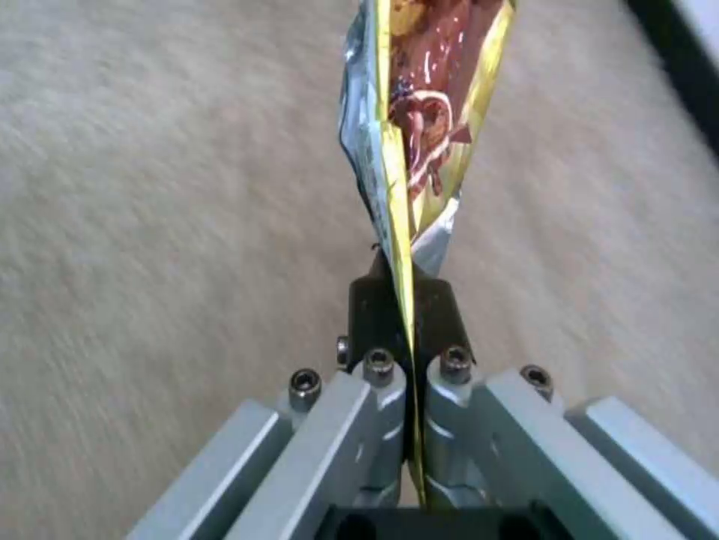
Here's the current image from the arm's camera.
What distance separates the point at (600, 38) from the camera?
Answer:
47.9 cm
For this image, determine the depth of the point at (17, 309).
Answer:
20.0 cm
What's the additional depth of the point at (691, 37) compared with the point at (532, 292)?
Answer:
16.0 cm
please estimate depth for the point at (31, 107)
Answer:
23.4 cm
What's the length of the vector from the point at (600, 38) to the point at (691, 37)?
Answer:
11.4 cm
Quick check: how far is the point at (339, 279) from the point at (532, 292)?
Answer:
17.1 cm
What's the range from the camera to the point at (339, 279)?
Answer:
26.2 cm
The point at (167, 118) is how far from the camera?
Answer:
26.1 cm
